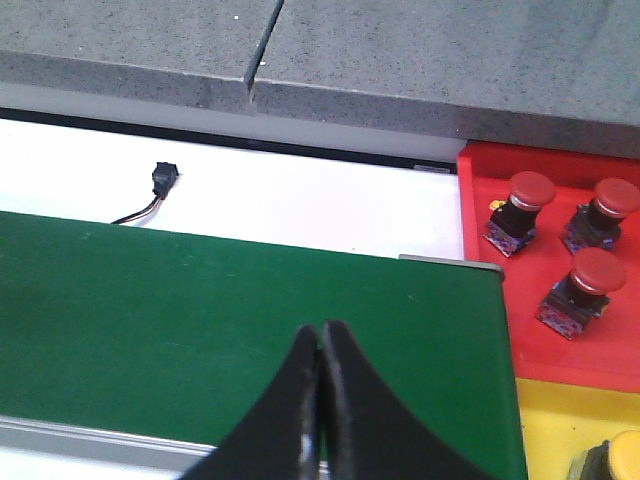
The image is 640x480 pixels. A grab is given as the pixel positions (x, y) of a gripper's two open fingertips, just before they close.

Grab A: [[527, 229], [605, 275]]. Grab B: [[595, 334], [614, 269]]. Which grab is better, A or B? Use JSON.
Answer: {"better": "B", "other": "slips"}

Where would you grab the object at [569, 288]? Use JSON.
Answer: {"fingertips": [[547, 265], [619, 314]]}

